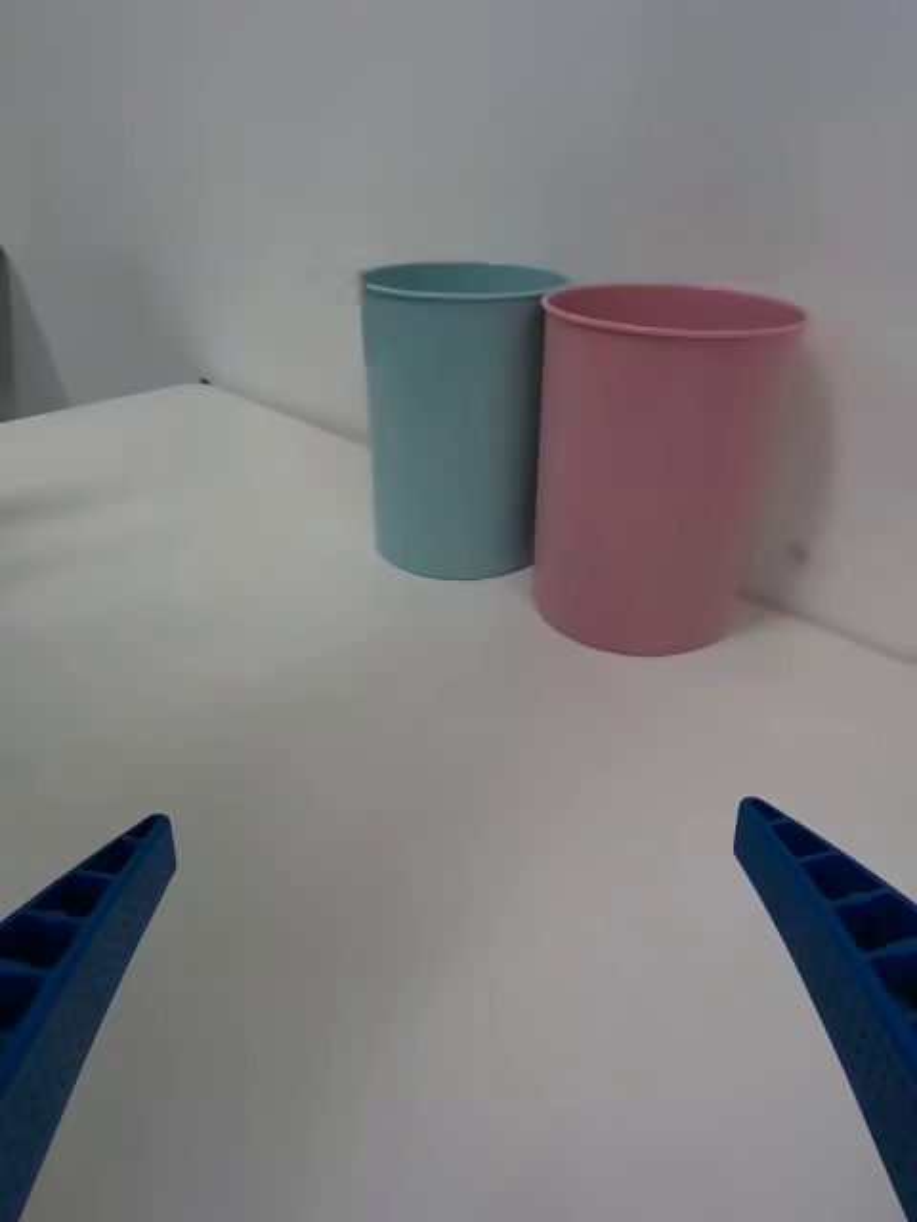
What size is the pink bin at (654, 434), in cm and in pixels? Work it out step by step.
Real span ≈ 26.4 cm
Opposite edges: (661, 653), (676, 286)
Apparent span = √((676 − 661)² + (653 − 286)²) = 367 px
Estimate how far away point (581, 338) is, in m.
0.440
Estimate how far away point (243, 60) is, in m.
0.777
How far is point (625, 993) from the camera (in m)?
0.317
